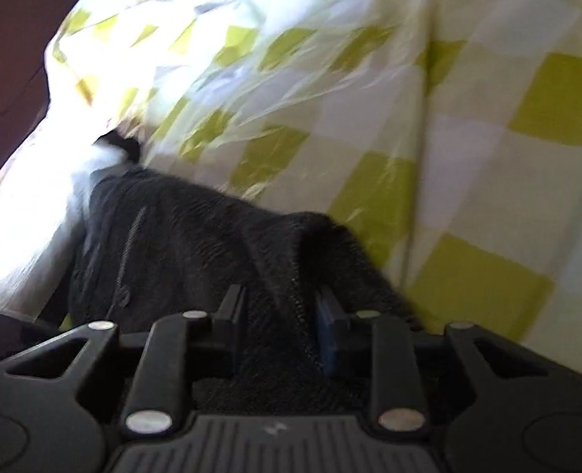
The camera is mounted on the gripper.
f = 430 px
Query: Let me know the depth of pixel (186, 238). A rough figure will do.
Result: 24 cm, roughly.
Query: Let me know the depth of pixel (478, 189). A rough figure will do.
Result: 17 cm, roughly.
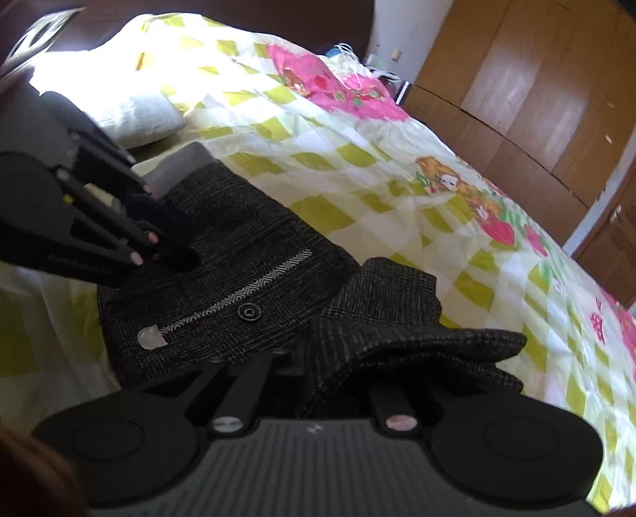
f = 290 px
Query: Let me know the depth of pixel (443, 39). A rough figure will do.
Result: 164 cm, roughly.
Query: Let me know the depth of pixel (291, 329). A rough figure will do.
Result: 18 cm, roughly.
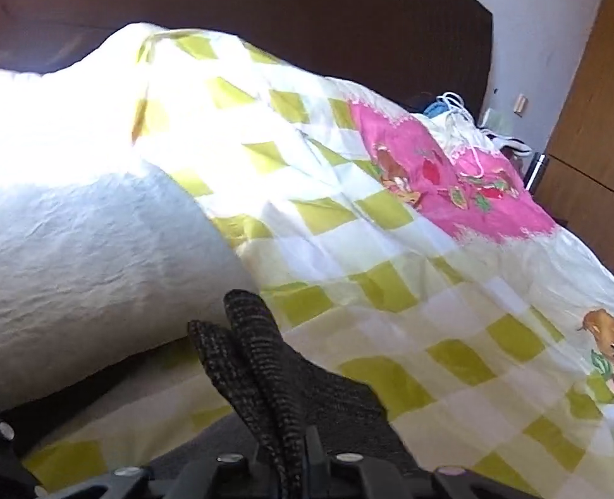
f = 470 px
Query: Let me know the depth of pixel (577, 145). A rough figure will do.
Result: 204 cm, roughly.
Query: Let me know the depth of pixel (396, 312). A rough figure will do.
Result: 44 cm, roughly.
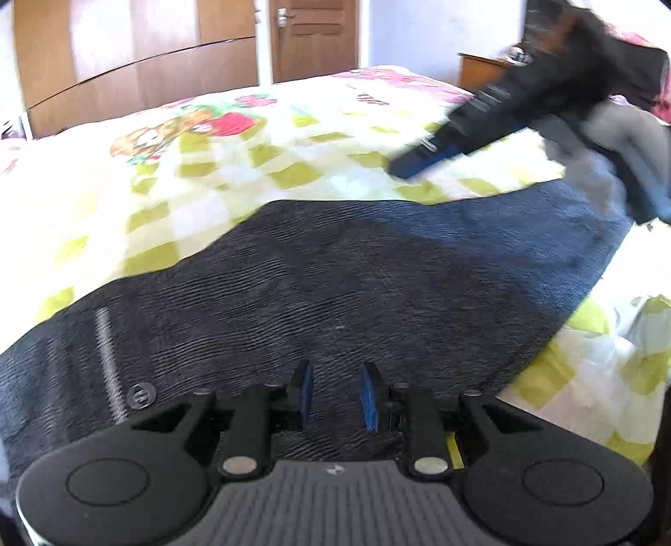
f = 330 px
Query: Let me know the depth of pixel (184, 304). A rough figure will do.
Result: 19 cm, roughly.
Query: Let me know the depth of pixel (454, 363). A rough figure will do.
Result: 17 cm, roughly.
